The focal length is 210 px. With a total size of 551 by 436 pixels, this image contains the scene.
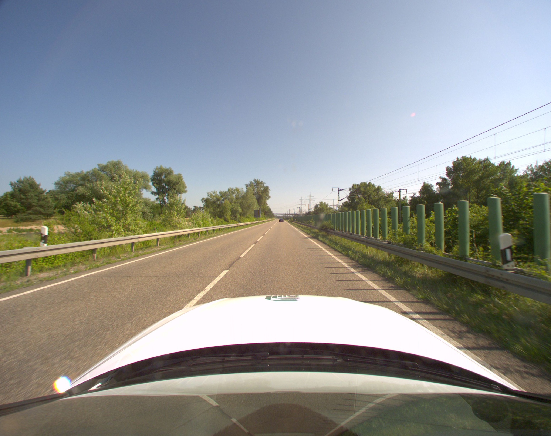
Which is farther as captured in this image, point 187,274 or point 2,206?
point 2,206

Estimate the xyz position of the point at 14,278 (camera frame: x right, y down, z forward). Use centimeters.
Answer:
(-711, 163, 553)

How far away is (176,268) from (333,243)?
26.1 feet

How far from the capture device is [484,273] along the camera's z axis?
11.9 feet

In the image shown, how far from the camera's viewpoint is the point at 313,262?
7.09 metres

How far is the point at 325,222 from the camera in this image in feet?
52.3

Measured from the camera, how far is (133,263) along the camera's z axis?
7115 mm

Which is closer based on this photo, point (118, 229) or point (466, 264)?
point (466, 264)

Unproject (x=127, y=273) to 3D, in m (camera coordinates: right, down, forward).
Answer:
(-4.29, 1.57, 5.82)

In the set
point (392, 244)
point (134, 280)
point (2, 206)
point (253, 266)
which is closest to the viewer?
point (134, 280)

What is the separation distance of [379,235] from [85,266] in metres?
10.3

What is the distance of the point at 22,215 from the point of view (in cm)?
5641

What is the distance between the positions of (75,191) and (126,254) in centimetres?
5066

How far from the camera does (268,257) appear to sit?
798 centimetres

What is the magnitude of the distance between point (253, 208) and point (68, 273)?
59195mm

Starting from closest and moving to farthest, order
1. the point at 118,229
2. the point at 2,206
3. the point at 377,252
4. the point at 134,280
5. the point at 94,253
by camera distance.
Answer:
the point at 134,280, the point at 377,252, the point at 94,253, the point at 118,229, the point at 2,206

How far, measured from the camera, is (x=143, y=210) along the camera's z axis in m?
13.0

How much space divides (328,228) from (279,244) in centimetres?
528

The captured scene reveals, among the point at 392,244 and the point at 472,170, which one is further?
the point at 472,170

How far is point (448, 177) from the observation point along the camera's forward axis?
68.0 m

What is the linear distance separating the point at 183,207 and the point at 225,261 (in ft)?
43.0

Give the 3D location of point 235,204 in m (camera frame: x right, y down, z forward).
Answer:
(-13.06, -3.63, 60.66)

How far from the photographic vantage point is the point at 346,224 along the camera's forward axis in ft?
41.2
